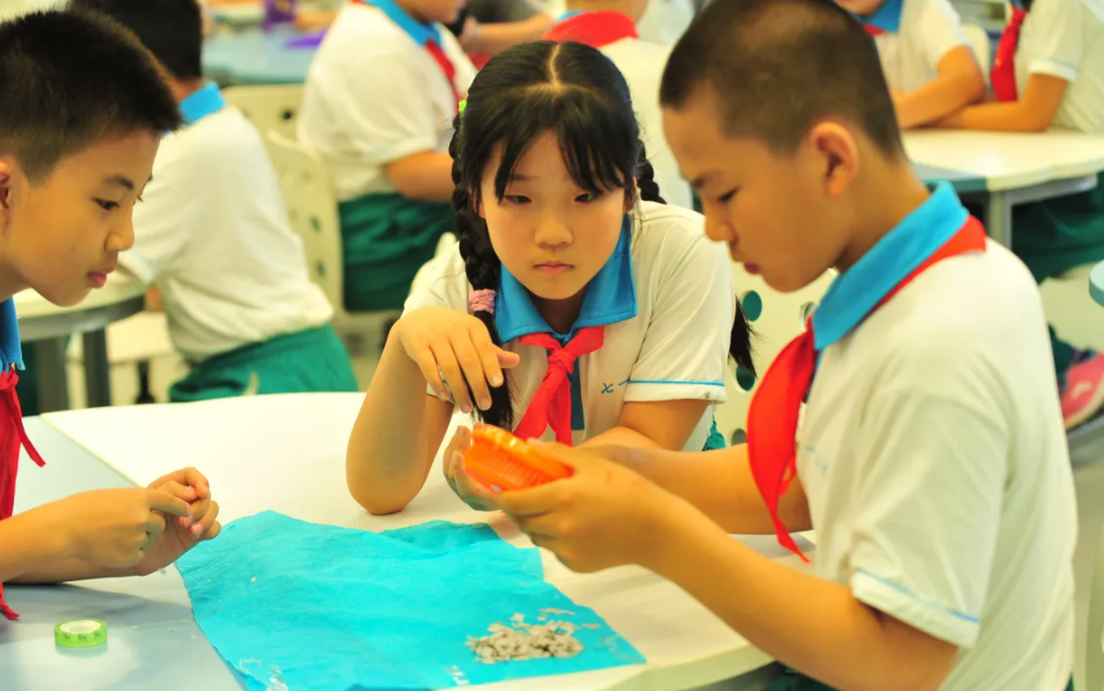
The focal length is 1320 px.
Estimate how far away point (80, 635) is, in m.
1.130
